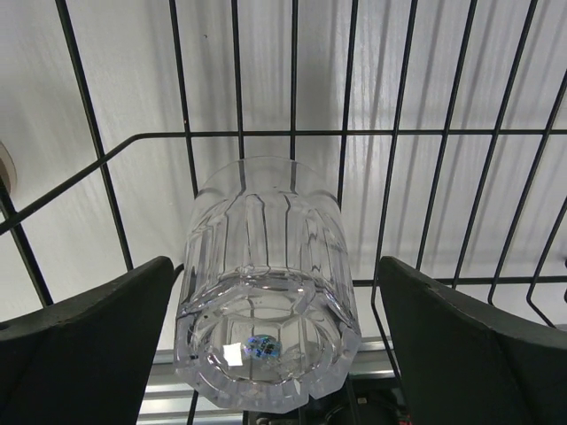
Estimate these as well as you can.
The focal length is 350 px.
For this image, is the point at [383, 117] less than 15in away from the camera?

Yes

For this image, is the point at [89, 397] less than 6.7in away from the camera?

Yes

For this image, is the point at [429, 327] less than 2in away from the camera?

No

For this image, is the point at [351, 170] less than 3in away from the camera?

No

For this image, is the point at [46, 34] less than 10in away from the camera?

Yes

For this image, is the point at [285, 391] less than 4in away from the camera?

No

